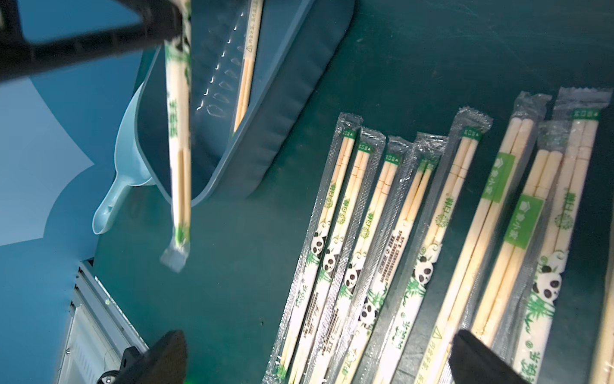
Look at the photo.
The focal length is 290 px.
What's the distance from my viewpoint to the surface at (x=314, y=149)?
25.6 centimeters
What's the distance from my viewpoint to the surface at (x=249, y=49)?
30.8 centimeters
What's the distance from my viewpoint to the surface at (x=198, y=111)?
35.6 centimeters
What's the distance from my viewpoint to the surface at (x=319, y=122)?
25.5 centimeters
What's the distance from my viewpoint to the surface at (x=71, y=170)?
46.1 centimeters
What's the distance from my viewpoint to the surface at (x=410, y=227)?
20.1 centimeters
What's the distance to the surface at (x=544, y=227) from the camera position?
15.8 centimeters
